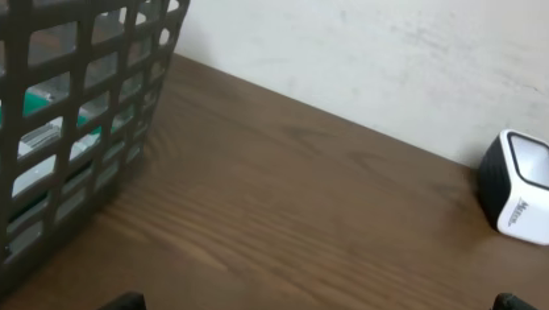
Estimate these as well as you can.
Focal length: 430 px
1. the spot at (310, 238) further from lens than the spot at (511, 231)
No.
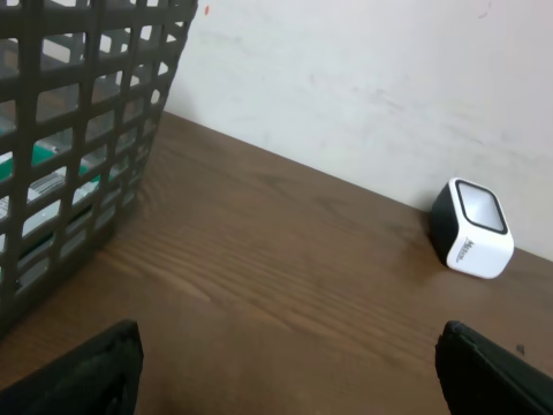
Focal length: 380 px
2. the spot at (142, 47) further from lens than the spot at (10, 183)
Yes.
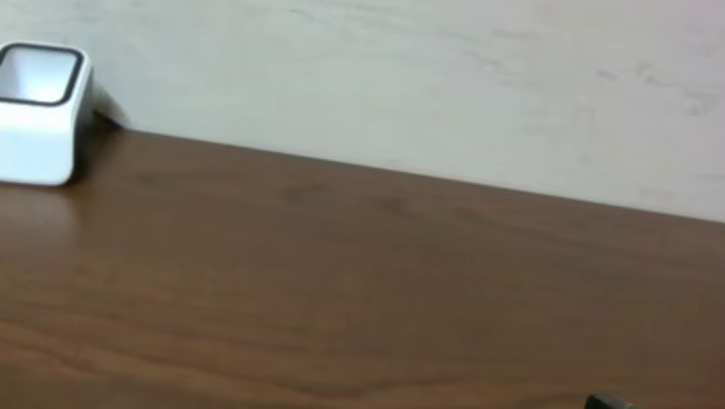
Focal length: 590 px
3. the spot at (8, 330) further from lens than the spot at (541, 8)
No.
